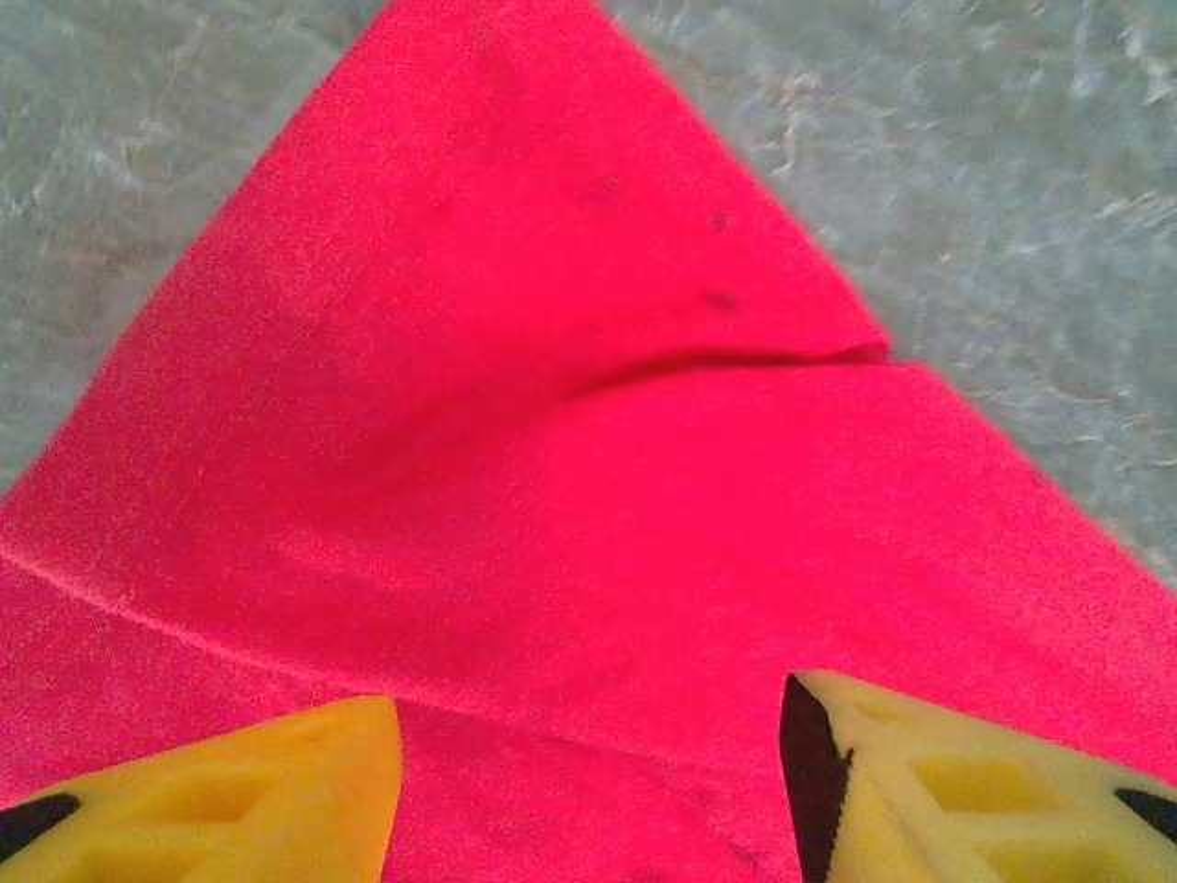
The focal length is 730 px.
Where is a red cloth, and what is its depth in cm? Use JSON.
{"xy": [501, 424], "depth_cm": 15.7}
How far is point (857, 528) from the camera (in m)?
0.19
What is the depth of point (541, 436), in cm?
16.0
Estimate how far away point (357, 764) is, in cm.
7.9
